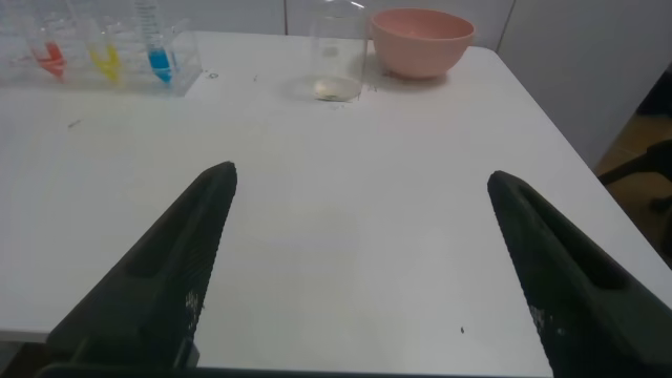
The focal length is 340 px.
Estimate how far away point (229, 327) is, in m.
0.225
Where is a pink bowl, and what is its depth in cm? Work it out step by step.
Pixel: (431, 46)
Endpoints: (374, 43), (470, 43)
Size in pixels = 470 - 374 = 96 px
Physical size ≈ 13.0 cm
Depth = focal length × physical size / size in pixels = 340 × 13.0 / 96 = 46.0 cm
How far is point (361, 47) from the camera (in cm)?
43.1
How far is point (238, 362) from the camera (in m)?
0.209
